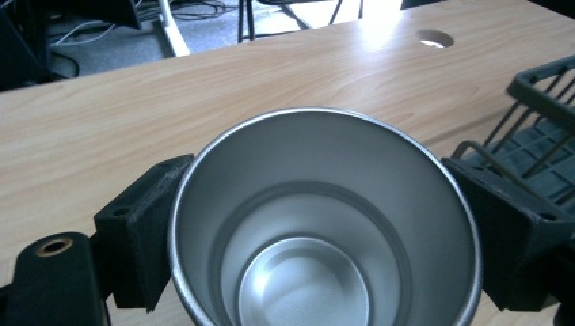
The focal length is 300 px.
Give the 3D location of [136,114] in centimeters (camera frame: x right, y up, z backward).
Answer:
(-13.9, 4.5, -26.9)

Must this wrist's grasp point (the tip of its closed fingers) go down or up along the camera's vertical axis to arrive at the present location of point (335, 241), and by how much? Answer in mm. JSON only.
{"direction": "down", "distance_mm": 22}

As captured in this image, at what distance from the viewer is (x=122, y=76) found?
30.6cm

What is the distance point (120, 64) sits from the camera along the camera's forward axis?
1386 millimetres

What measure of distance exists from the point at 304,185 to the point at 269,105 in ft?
0.64

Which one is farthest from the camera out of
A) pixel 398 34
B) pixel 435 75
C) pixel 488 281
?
pixel 398 34

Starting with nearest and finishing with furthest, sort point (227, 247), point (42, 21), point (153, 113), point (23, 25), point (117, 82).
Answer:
1. point (227, 247)
2. point (153, 113)
3. point (117, 82)
4. point (23, 25)
5. point (42, 21)

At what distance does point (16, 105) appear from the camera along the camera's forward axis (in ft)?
0.89

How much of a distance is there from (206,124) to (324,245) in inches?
7.28

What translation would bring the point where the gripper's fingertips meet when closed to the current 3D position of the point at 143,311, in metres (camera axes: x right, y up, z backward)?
(-0.091, -0.076, -0.051)

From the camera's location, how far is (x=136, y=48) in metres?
1.48

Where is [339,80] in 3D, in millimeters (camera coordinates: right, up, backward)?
(56, 88, -316)

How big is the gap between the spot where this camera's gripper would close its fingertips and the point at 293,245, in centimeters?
2.6

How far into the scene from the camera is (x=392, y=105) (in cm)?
29.3

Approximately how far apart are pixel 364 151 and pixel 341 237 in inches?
1.42

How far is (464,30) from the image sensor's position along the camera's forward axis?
40.8cm

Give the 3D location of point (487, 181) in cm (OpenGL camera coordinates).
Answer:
(5.4, -0.5, -7.9)

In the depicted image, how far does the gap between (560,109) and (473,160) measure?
2.60 inches

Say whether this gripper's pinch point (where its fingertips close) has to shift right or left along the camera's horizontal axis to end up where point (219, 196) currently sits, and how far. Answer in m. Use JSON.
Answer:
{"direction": "left", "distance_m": 0.030}

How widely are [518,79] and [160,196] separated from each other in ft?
0.55

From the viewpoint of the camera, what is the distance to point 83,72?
52.46 inches

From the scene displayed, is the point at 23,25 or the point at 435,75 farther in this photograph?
the point at 23,25

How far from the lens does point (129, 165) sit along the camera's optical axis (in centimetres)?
23.1

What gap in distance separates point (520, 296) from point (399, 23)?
1.393ft

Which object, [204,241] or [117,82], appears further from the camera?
[117,82]

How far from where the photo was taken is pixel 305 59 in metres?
0.34

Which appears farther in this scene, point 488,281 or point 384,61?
point 384,61
